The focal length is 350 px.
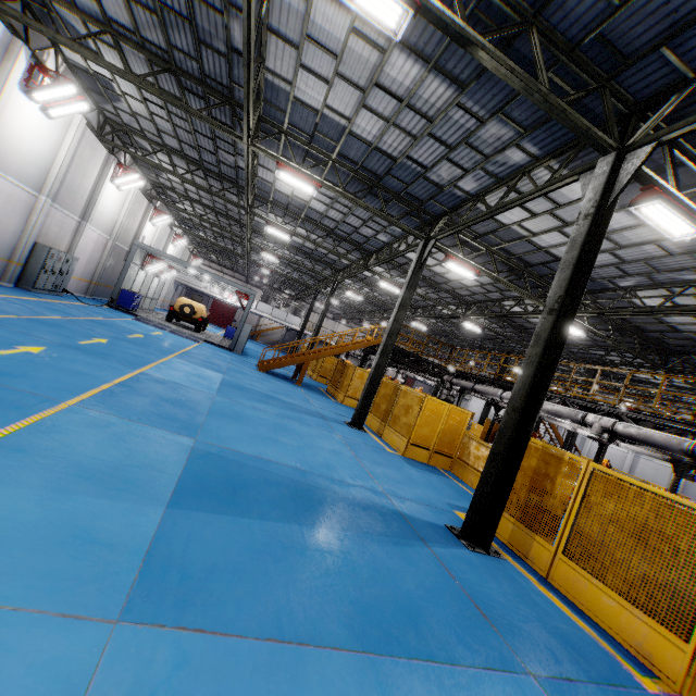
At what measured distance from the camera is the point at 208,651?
8.24 feet

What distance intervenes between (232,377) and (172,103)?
959 centimetres

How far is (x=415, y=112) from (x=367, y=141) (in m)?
2.41

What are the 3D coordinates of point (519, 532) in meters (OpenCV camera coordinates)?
(3.47, 3.73, 7.05)

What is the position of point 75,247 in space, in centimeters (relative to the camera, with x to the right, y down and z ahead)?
(-1457, -538, 1861)

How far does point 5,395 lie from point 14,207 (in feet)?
43.9

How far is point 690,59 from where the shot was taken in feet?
19.3

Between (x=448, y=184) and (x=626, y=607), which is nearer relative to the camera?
(x=626, y=607)

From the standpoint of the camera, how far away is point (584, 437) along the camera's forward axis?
3644cm

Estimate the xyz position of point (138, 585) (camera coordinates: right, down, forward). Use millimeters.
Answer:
(-1702, 1932, 2830)

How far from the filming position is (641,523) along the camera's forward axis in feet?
17.4

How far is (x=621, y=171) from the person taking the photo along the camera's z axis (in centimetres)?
668

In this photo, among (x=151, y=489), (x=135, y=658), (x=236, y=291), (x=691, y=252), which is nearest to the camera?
(x=135, y=658)

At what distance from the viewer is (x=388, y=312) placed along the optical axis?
37062 mm

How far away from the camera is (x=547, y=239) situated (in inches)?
504

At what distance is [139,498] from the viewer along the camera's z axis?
13.0 ft

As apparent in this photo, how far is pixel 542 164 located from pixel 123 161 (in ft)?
73.3

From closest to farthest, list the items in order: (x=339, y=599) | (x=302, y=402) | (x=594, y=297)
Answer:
1. (x=339, y=599)
2. (x=302, y=402)
3. (x=594, y=297)

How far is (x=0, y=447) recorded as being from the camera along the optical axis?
3.89 metres

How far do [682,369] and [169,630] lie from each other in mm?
23774

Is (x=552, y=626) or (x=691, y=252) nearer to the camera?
(x=552, y=626)

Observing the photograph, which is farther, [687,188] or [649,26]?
[687,188]

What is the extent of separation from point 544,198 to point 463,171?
101 inches
